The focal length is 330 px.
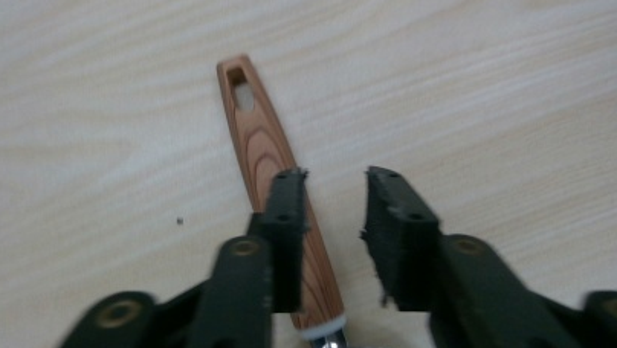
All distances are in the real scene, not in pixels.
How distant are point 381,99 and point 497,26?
0.07m

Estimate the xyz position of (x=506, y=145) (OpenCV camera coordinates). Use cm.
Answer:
(9.0, -1.3, 15.0)

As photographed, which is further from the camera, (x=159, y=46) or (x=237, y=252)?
(x=159, y=46)

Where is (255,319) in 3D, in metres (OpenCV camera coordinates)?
(-0.009, 0.024, 0.054)

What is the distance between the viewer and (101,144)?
0.15 m

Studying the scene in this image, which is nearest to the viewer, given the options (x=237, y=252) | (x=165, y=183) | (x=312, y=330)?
(x=237, y=252)

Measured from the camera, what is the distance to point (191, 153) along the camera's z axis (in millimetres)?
152

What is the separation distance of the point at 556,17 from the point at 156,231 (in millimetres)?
212

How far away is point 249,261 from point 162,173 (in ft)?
0.33

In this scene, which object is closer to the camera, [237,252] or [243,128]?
[237,252]

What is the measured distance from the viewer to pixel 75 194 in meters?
0.15

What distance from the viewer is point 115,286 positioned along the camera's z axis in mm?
147

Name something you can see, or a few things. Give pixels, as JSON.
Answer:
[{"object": "wooden-handled strainer", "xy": [271, 177]}]

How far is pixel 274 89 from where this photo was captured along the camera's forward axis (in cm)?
15.4

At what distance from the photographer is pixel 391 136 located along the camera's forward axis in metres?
0.15

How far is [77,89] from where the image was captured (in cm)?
15.6

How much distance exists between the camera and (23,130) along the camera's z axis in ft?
0.51

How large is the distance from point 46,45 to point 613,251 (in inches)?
10.94
